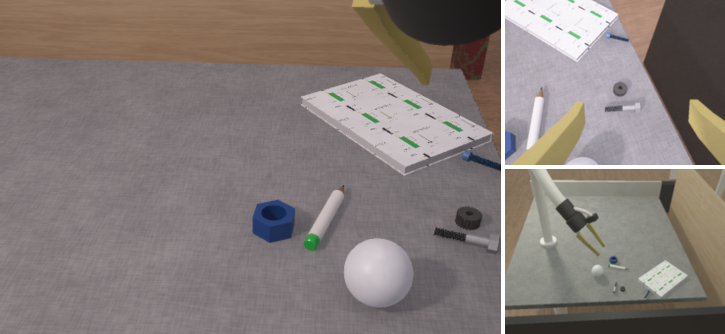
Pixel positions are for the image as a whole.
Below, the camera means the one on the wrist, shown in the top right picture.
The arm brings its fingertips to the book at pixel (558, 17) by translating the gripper 6 in to the left, 2 in up and 12 in forward.
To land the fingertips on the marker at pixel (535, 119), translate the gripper 6 in to the left, 4 in down and 6 in forward.
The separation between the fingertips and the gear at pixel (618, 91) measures 8 in.
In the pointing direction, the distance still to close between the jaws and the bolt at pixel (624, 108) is 7 in.
